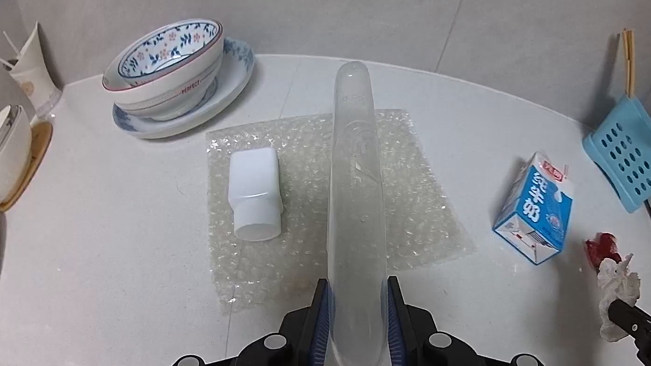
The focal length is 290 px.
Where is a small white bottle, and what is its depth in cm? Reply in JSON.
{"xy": [254, 193], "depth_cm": 20.1}
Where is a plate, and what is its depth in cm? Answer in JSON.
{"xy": [235, 79], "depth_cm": 29.1}
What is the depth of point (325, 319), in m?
0.104
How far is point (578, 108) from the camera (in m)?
0.367
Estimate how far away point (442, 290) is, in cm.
22.9
